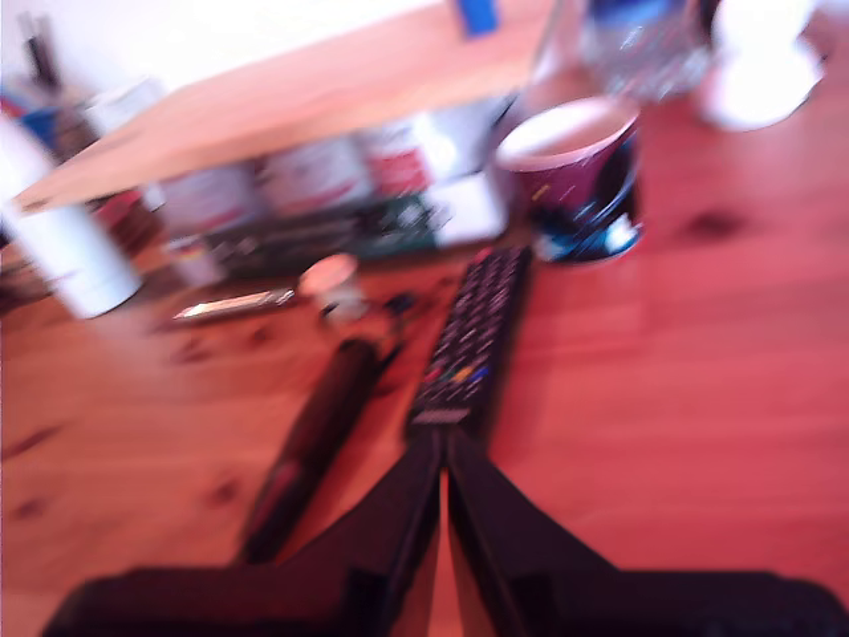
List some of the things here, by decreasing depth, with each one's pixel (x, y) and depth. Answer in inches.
- blue plastic object: [43, 122], 30.5 in
- white bottle: [84, 268], 23.7 in
- clear plastic bottle: [642, 49], 22.4 in
- white jar: [227, 197], 20.6 in
- silver metal tool: [226, 308], 20.3 in
- white jar: [300, 179], 19.0 in
- white rounded figurine: [763, 70], 18.3 in
- white jar: [417, 153], 17.4 in
- wooden board: [422, 60], 16.7 in
- dark patterned mug: [573, 163], 14.0 in
- black remote control: [455, 389], 12.4 in

